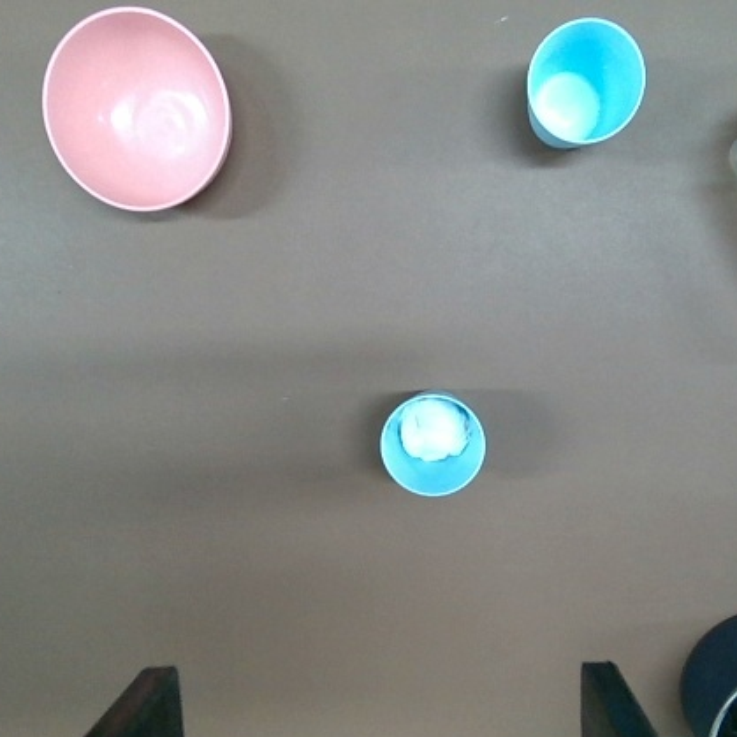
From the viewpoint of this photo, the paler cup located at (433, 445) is 55.7 centimetres away.
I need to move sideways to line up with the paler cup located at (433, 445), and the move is 1.9 centimetres to the right.
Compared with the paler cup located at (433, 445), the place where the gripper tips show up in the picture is lower.
